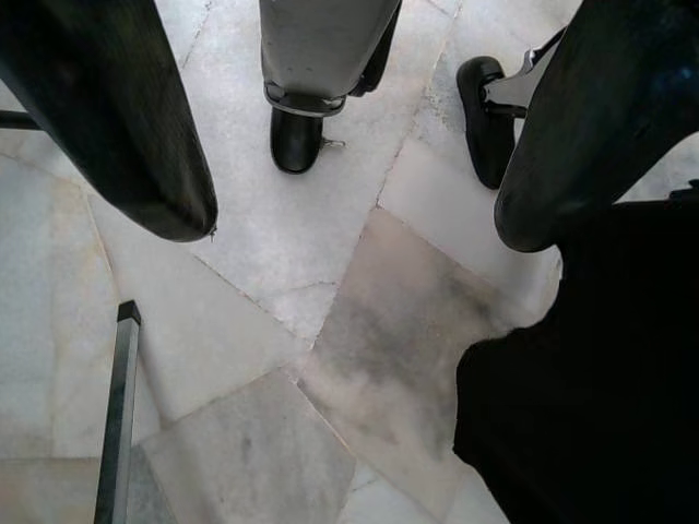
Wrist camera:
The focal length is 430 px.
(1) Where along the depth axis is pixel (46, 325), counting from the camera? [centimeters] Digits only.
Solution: 59.8
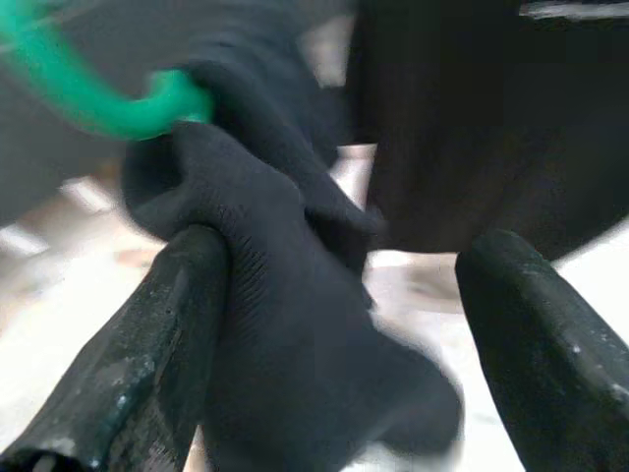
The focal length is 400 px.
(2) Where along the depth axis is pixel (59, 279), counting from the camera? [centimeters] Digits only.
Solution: 84.8
